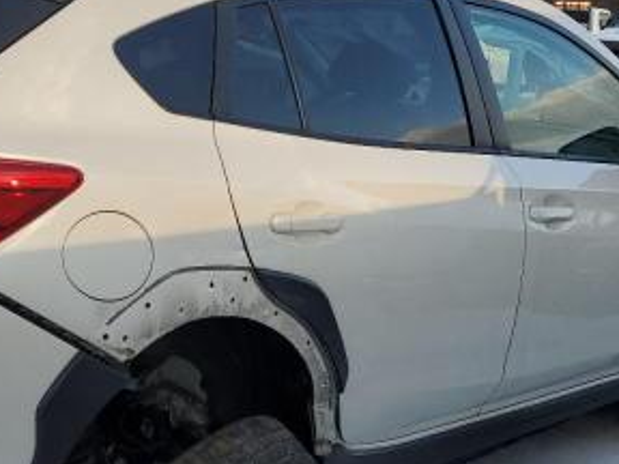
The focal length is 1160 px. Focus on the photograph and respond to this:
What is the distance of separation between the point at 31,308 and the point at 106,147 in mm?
382

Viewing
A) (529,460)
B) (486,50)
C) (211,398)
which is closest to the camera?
(211,398)

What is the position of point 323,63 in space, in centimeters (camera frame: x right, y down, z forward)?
(3, -42, 293)

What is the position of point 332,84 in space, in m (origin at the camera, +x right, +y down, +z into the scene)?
(0.05, -0.37, 2.93)

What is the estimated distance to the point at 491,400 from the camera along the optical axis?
11.3ft

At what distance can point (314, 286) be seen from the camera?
8.84 ft

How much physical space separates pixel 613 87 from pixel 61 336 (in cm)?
244

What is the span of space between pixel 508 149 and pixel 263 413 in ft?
3.61

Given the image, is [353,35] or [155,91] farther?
[353,35]

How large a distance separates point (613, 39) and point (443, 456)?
455 inches

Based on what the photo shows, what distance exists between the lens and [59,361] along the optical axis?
2171 mm

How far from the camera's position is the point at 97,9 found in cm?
245

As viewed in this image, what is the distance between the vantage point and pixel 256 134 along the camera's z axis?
264 cm

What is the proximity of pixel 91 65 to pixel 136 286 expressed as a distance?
475mm

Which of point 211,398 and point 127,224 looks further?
point 211,398

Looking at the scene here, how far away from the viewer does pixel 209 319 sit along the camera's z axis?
8.26ft

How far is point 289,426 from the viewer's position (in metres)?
2.89

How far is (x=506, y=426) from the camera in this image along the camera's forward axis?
139 inches

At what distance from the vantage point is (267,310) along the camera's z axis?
2.60 meters

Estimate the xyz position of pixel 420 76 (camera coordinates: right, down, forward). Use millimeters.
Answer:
(295, -420, 3218)

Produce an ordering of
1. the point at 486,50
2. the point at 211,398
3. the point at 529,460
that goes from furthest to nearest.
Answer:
the point at 529,460, the point at 486,50, the point at 211,398

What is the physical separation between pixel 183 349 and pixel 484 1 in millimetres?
1556
